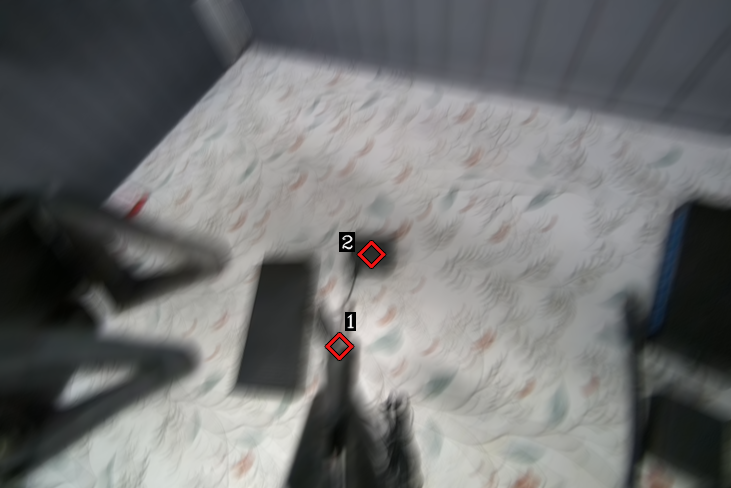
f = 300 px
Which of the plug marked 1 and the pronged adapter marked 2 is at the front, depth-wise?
The plug

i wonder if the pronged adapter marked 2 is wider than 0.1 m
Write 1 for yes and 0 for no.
0

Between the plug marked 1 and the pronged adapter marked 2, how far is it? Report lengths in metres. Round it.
0.27 m

